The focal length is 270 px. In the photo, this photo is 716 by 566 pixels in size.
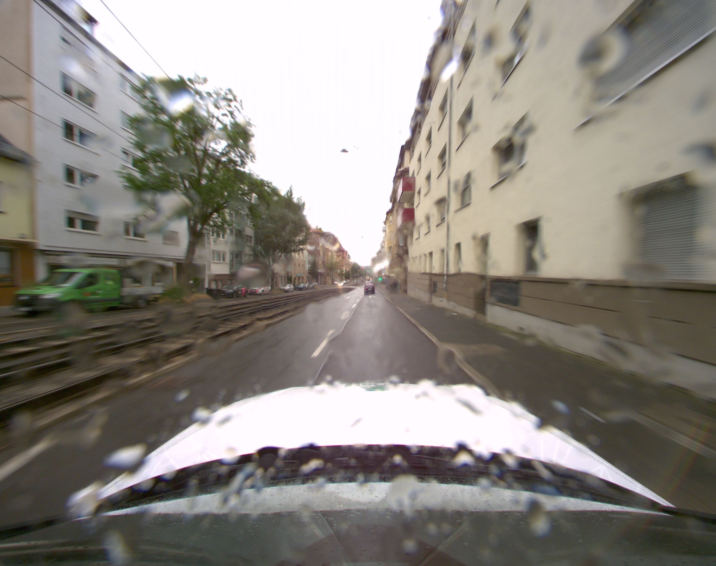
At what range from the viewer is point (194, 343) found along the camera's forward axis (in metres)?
6.68

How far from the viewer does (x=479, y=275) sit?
1030 centimetres

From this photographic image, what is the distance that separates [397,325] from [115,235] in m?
21.7

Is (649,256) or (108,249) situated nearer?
(649,256)

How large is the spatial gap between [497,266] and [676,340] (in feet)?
17.2

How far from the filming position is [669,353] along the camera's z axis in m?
3.58

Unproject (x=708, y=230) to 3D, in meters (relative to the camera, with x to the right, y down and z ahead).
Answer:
(4.10, -0.59, 3.17)

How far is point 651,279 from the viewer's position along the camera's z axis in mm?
4040

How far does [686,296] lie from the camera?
3.34 metres

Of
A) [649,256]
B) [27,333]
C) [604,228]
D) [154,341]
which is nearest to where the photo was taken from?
[649,256]

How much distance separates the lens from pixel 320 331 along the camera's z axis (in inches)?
337

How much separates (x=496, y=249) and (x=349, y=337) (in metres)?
5.44

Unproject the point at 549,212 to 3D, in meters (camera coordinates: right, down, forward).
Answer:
(4.18, -1.53, 6.00)

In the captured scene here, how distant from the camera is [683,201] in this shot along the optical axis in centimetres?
367

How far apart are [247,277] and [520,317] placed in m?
39.9

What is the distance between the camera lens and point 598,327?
4633mm

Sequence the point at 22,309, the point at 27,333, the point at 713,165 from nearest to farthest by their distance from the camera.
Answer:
the point at 713,165
the point at 27,333
the point at 22,309

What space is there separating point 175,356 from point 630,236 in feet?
29.4

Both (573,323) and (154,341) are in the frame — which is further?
(154,341)

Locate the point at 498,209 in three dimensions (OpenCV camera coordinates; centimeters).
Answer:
(429, -226, 850)

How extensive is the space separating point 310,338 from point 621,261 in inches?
262

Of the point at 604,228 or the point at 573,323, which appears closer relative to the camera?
the point at 604,228

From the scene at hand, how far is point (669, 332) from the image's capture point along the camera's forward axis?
3537 millimetres
